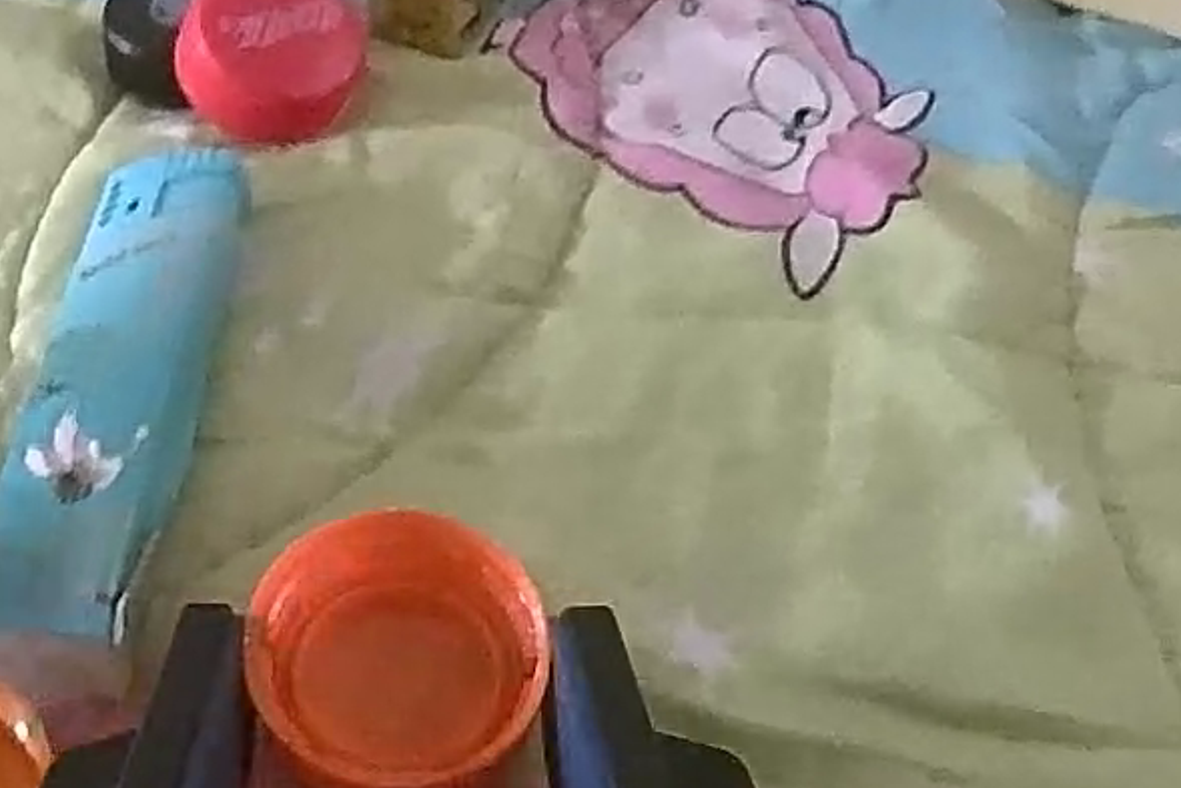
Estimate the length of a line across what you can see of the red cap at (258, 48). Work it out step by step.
True span ≈ 2.9 cm
Opposite edges: (184, 22), (357, 84)
Span in pixels = √((357 − 184)² + (84 − 22)²) = 184 px
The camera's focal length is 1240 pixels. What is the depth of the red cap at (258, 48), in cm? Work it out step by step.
Depth = focal length × true span / span in pixels = 1240 × 2.9 / 184 = 19.5 cm
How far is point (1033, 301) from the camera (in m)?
0.173
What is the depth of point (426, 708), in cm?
11.9
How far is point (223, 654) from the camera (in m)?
0.109
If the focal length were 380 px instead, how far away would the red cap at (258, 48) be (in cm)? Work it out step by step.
Depth = focal length × true span / span in pixels = 380 × 2.9 / 184 = 6.0 cm
